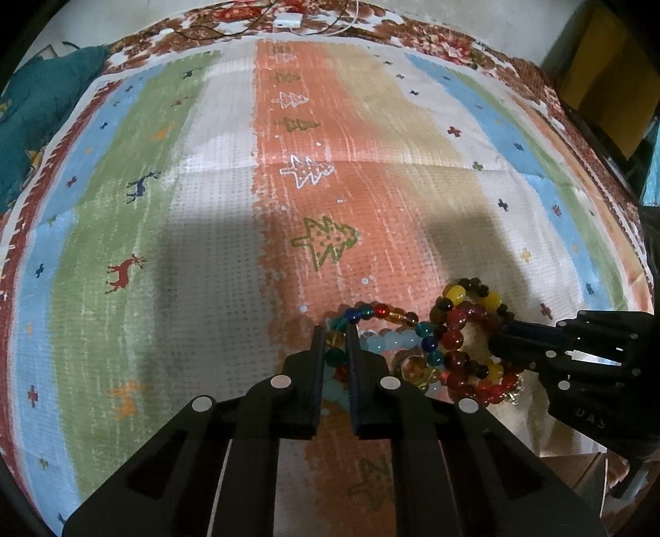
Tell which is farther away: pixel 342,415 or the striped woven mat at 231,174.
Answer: The striped woven mat at 231,174
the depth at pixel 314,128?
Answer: 21.2 centimetres
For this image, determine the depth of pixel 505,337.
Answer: 13.0 centimetres
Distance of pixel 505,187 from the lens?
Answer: 22.7 centimetres
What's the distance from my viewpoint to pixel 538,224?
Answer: 21.4 centimetres
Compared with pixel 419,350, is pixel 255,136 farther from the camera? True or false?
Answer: True
